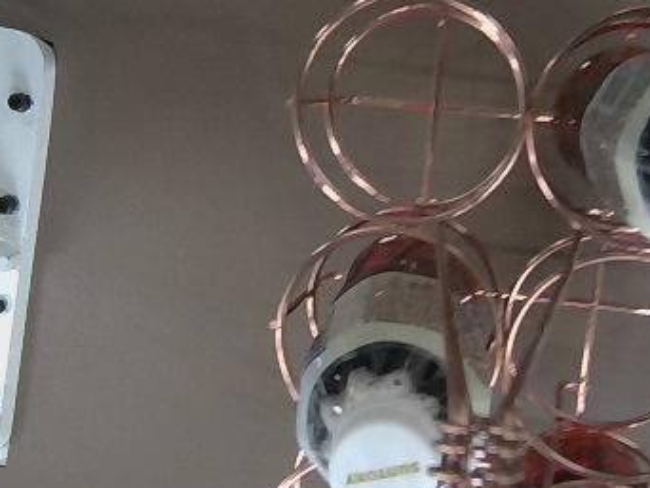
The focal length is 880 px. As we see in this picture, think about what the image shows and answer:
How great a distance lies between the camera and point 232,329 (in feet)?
1.721

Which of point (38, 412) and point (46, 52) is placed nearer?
point (46, 52)

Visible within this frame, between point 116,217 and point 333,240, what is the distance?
0.435ft

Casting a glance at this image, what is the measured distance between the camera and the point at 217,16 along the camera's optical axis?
0.498m

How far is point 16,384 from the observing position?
0.559 metres

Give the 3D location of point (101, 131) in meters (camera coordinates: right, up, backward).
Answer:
(-0.130, 0.066, -0.522)

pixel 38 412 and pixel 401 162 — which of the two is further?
pixel 38 412

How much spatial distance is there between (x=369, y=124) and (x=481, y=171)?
6.8 cm

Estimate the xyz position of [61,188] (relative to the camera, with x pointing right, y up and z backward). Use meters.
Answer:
(-0.156, 0.033, -0.533)

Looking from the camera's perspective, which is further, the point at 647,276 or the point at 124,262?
the point at 124,262

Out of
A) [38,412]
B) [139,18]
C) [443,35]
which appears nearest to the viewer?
[443,35]

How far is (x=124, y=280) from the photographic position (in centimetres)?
53.4

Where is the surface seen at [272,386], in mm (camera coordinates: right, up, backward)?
(-30, -84, -525)

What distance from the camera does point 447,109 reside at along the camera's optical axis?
0.479m

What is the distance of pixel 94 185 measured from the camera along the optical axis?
0.529 metres

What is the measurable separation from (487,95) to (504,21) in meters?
0.040

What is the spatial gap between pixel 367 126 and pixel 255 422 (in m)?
0.188

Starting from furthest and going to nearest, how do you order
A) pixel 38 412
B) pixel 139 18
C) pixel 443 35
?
pixel 38 412 → pixel 139 18 → pixel 443 35

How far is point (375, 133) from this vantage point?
490 mm

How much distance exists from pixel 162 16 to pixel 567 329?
0.288 meters

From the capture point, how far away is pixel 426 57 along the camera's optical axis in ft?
1.570

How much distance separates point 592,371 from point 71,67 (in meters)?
0.344

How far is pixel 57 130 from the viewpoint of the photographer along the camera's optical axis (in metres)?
0.528
